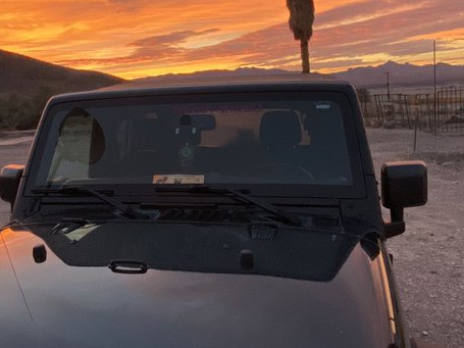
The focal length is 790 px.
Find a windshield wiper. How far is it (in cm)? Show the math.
Position in the image: (236, 196)
Edge pixels: (155, 186), (300, 219)
Span in pixels = √((300 − 155)² + (219 − 186)²) = 149 px
Actual span ≈ 53.5 cm
Depth = focal length × actual span ÷ span in pixels = 790 × 53.5 ÷ 149 = 283.7 cm
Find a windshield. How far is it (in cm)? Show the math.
Position in the image: (200, 140)
Edge pixels: (41, 147), (352, 138)
Span in pixels = √((352 − 41)² + (147 − 138)²) = 311 px
Actual span ≈ 124.8 cm
Depth = focal length × actual span ÷ span in pixels = 790 × 124.8 ÷ 311 = 317.0 cm
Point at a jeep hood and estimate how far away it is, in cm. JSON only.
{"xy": [142, 347], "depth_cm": 189.4}
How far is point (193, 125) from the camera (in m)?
3.202
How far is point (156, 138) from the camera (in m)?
3.235
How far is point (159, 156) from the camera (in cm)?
318.7
